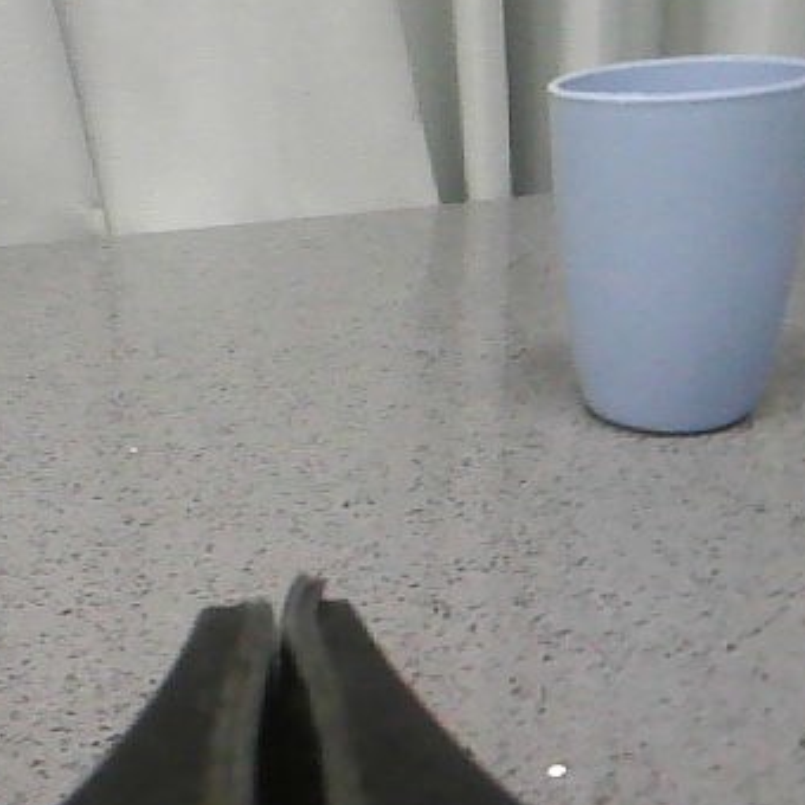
What would the blue cup at (680,155) measure tip to tip, in meters?
Answer: 0.122 m
